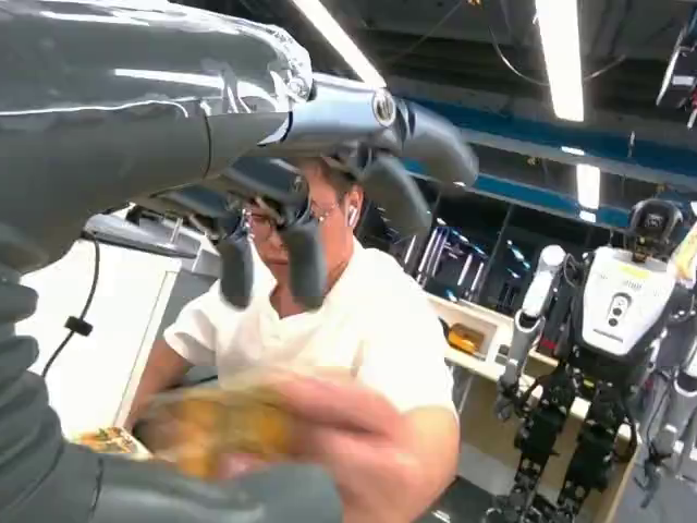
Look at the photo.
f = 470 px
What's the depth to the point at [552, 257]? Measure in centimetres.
175.3 centimetres
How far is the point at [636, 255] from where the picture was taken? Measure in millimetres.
1651 millimetres
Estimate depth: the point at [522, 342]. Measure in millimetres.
1799 millimetres
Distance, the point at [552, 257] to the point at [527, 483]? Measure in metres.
1.017 metres
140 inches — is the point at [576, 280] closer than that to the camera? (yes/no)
yes
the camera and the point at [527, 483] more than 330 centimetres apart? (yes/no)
no
